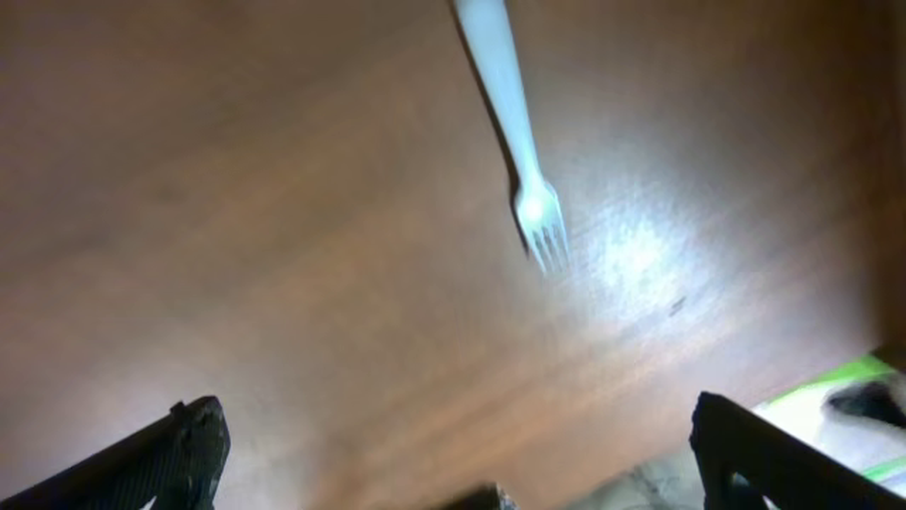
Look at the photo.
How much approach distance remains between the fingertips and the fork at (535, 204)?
The fork at (535, 204): 17.8 centimetres.
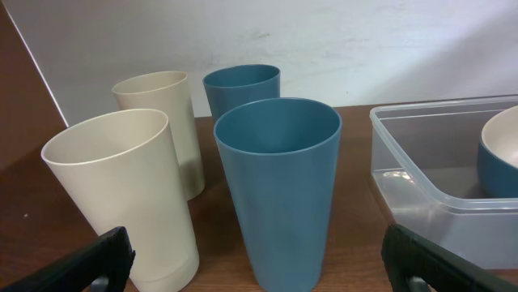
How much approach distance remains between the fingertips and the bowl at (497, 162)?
The bowl at (497, 162): 16.8 centimetres.
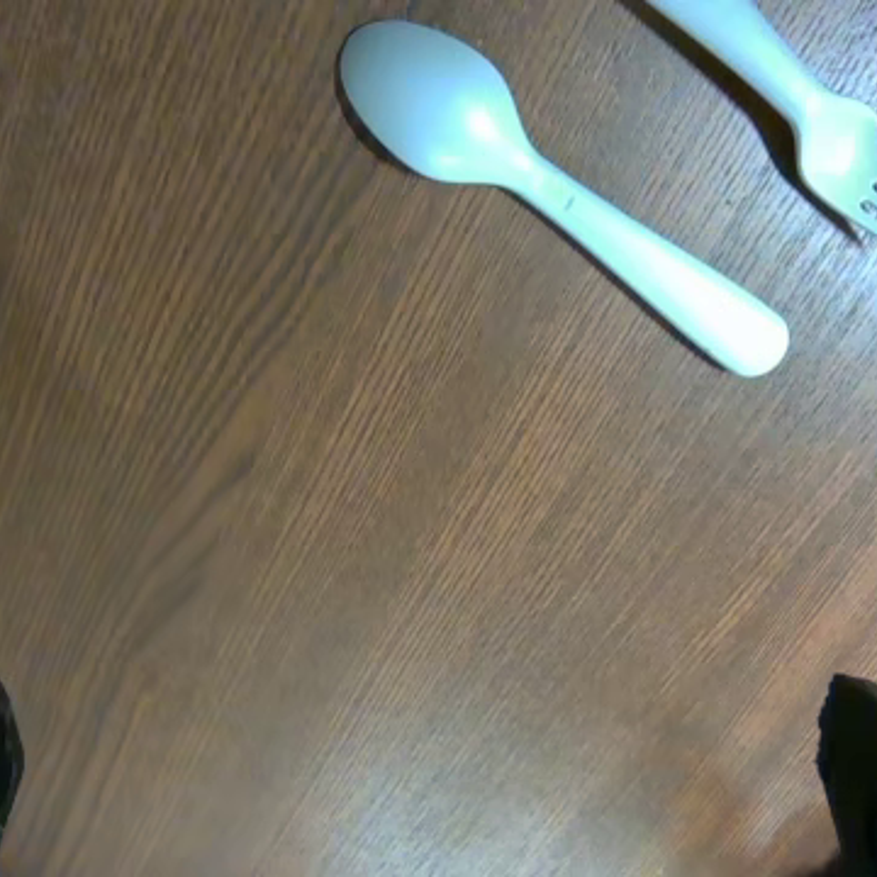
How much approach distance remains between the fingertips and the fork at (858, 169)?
The fork at (858, 169): 16.7 centimetres.
